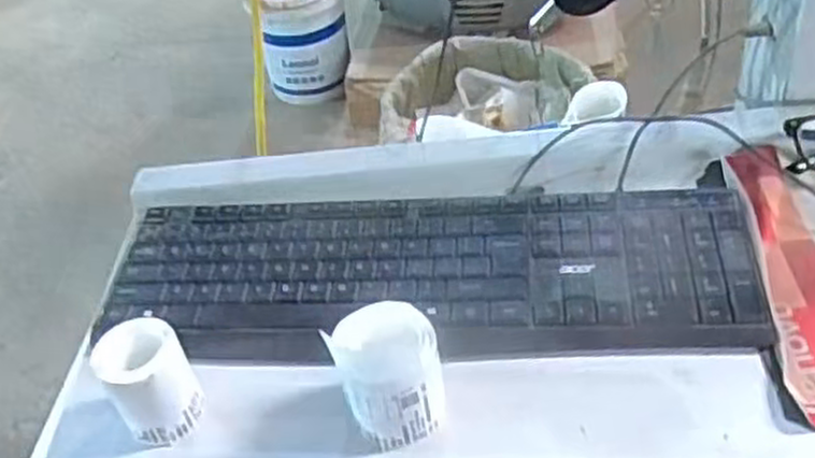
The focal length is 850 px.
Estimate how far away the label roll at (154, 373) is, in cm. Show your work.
Endpoints: (117, 324), (187, 436)
Real span ~ 7.9 cm
Span in pixels = sqrt((187 - 117)**2 + (436 - 324)**2) = 132 px
Depth = focal length * real span / span in pixels = 850 * 7.9 / 132 = 50.9 cm
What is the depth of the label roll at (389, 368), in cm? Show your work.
Endpoints: (365, 305), (420, 440)
Real span ~ 8.3 cm
Span in pixels = sqrt((420 - 365)**2 + (440 - 305)**2) = 146 px
Depth = focal length * real span / span in pixels = 850 * 8.3 / 146 = 48.3 cm
